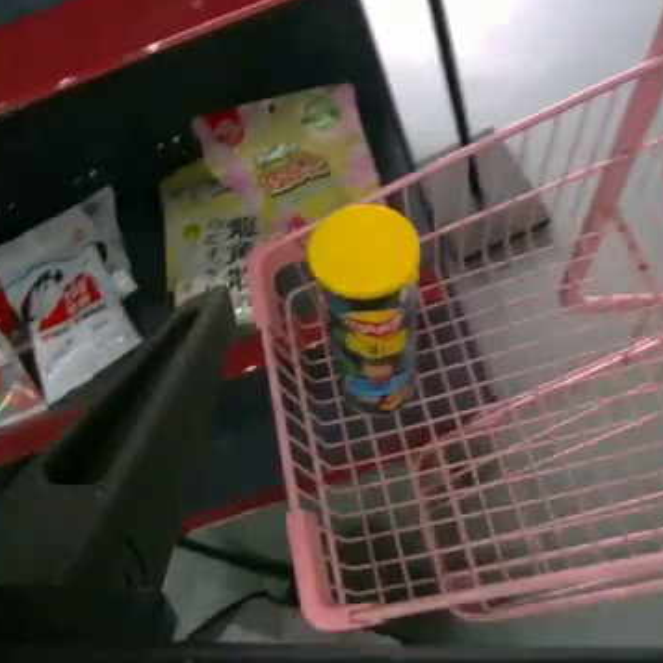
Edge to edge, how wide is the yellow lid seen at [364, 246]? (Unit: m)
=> About 0.068 metres
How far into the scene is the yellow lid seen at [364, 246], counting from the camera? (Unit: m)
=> About 0.384 metres
